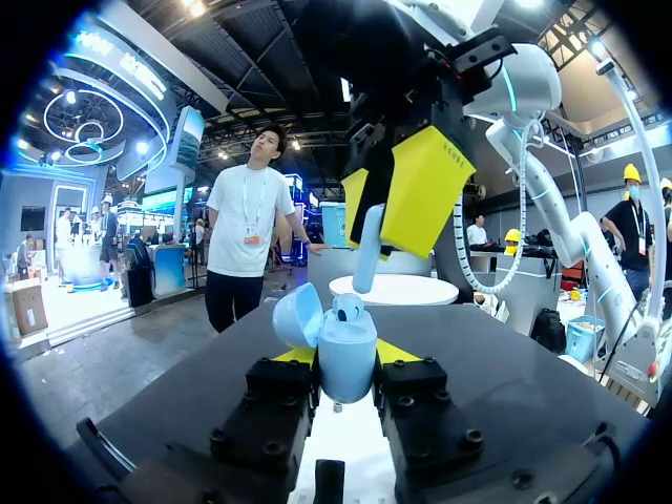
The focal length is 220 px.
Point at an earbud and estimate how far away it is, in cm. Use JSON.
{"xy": [366, 256], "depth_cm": 7.5}
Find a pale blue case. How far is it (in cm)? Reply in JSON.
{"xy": [350, 369], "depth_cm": 8.3}
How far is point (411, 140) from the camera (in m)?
0.065
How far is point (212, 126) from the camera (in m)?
4.977
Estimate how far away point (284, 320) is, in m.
0.091
